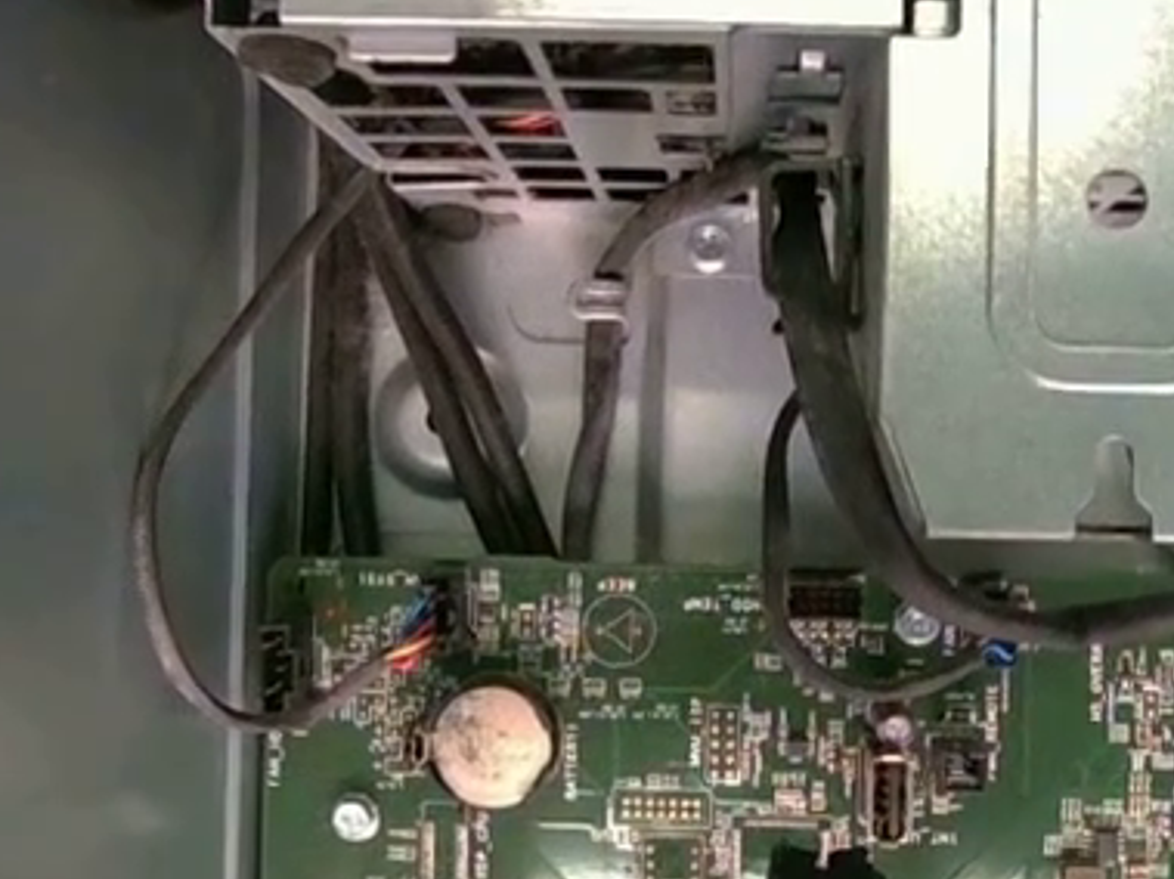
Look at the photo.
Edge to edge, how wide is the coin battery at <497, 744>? 2.0 cm
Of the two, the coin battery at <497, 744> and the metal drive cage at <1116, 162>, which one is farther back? The coin battery, by depth.
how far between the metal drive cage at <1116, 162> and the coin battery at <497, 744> ~13.5 cm
